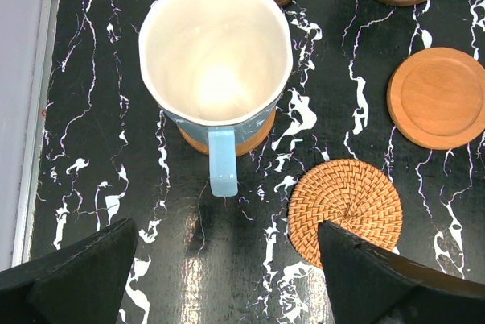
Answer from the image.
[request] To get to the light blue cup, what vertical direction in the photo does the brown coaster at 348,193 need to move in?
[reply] up
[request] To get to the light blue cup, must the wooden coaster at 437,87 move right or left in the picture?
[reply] left
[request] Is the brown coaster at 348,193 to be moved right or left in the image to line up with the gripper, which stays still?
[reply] left
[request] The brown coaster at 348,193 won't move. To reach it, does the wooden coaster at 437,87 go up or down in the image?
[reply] down
